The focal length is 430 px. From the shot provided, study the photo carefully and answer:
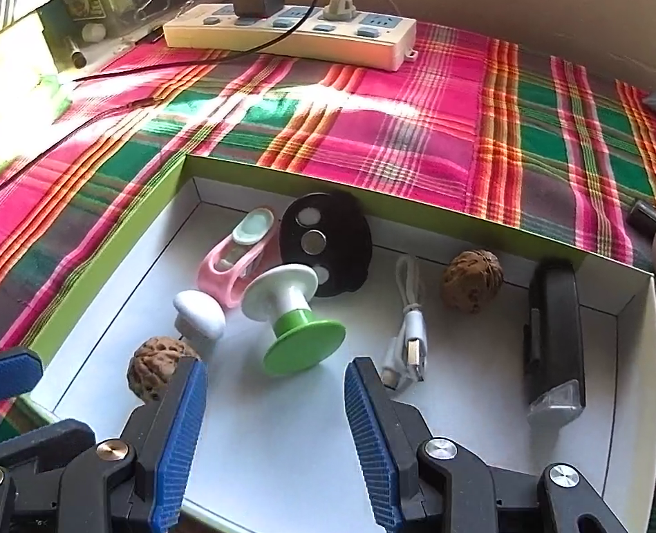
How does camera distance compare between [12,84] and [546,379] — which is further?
[12,84]

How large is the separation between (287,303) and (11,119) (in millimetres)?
298

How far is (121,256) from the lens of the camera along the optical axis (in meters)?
0.18

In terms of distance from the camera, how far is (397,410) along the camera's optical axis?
3.79 inches

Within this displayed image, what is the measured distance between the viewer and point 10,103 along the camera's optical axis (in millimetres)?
265

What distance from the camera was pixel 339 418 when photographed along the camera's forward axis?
15.7 cm

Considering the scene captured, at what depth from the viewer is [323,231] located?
0.18m

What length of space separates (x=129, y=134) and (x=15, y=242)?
4.62 inches

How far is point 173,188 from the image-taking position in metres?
0.20

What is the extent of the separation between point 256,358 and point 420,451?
10.6cm

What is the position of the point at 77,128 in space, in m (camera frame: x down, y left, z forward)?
(-0.114, 0.201, 0.290)

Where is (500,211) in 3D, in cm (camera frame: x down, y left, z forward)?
(-3.0, -9.7, 22.3)

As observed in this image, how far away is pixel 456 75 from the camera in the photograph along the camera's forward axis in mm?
321

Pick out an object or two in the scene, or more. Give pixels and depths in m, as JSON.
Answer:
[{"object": "black charger", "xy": [289, 30], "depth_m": 0.327}, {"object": "small white knob", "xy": [199, 314], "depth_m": 0.160}, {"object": "pink clip", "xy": [237, 258], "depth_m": 0.185}, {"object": "black torch", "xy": [554, 345], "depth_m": 0.145}, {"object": "black oval disc", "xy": [327, 241], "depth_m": 0.182}, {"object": "green-and-white spool", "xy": [292, 317], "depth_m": 0.153}]

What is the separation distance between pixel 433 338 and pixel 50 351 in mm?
162

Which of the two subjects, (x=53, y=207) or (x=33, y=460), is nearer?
(x=33, y=460)

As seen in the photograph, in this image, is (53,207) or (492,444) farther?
(53,207)

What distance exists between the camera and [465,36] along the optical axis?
37.3 cm
